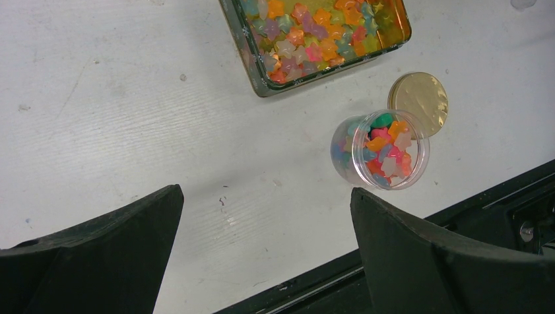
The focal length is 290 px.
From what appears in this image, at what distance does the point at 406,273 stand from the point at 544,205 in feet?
1.654

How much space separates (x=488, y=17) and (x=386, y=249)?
45.9 cm

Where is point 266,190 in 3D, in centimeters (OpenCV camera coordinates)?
(-1.1, 3.6, 30.7)

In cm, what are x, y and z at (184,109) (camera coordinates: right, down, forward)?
(-9.2, -4.7, 28.2)

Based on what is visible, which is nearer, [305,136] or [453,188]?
[305,136]

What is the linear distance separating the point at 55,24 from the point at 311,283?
0.362 meters

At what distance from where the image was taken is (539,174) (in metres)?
0.435

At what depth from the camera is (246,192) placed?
300 mm

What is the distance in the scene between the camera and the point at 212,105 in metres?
0.290

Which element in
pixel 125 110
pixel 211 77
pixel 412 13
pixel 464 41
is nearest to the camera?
pixel 125 110

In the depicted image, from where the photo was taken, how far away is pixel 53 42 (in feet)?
0.818

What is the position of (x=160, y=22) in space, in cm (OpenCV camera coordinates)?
(-11.4, -13.0, 27.5)

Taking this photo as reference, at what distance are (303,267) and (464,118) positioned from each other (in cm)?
29.8

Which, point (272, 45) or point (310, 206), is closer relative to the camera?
point (272, 45)

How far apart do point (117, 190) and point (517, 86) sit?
0.544 metres

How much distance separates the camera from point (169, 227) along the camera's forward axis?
0.430 feet

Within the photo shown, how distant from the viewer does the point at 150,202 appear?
0.112 metres

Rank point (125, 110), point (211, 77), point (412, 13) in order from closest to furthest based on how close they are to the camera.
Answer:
point (125, 110) < point (211, 77) < point (412, 13)

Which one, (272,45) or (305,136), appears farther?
(305,136)

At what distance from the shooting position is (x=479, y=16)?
15.68 inches

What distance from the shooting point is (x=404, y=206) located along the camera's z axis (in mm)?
361

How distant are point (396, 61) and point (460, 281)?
1.145 ft

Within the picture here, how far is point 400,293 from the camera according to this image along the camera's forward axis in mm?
90
